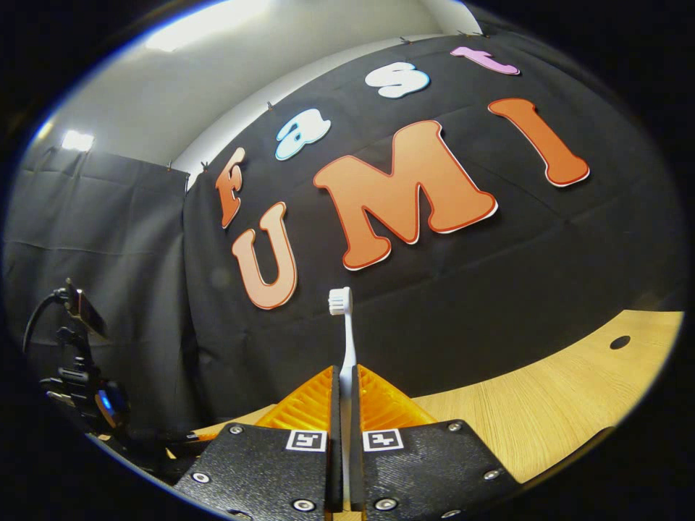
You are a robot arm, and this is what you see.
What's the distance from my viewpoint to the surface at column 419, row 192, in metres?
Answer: 0.447
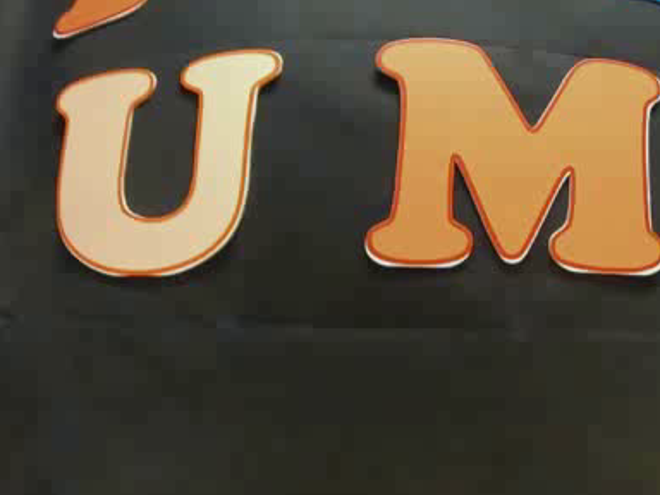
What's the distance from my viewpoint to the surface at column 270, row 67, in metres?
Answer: 0.720
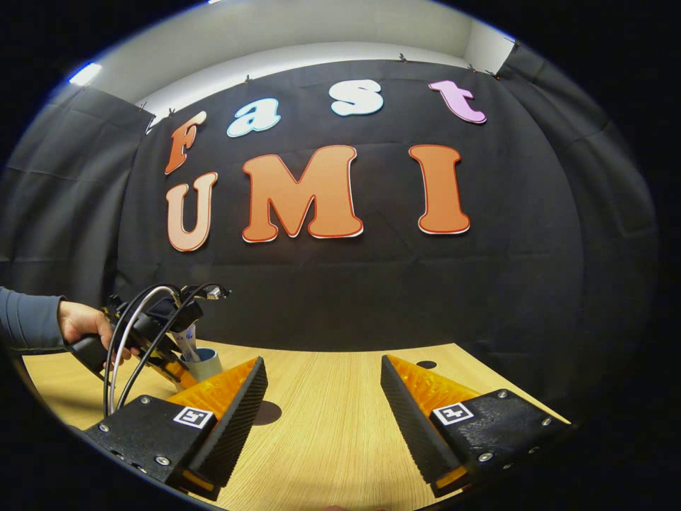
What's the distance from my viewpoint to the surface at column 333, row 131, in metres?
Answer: 0.595
